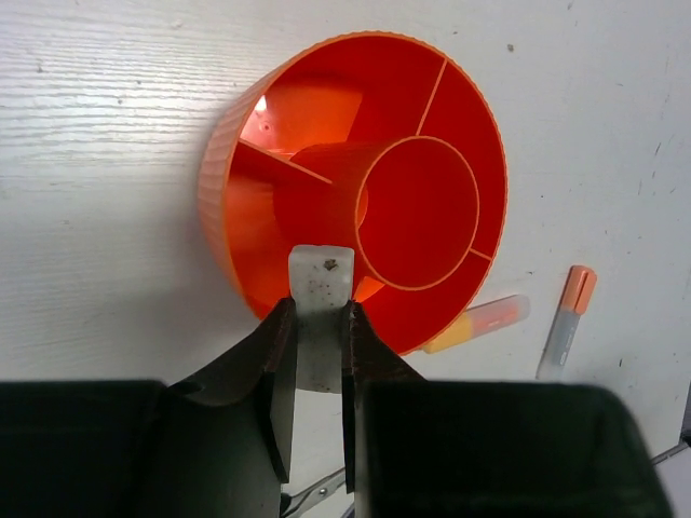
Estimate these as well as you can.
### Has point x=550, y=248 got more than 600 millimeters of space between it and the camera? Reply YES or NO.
NO

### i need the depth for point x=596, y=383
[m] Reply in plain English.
Looking through the camera, point x=596, y=383 is about 0.473 meters away.

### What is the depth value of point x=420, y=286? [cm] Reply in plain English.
From where the picture was taken, point x=420, y=286 is about 17.7 centimeters away.

